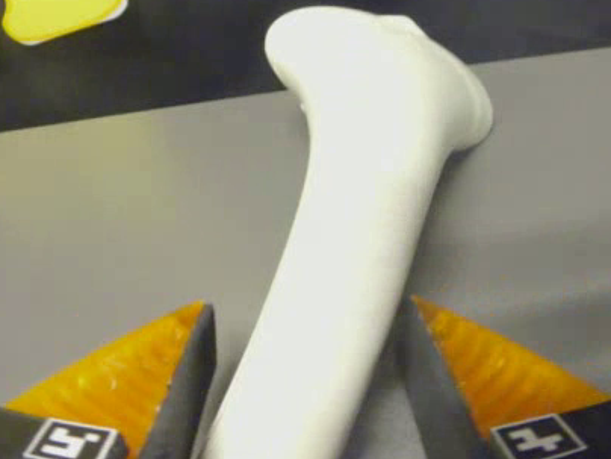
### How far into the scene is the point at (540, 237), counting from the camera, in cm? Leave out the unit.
15.4

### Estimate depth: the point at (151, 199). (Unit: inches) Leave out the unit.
8.8

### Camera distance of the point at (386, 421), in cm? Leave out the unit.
12.9

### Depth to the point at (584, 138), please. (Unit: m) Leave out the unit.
0.180

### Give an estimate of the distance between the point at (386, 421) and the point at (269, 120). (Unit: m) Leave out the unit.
0.182

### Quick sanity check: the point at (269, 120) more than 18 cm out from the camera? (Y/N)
Y

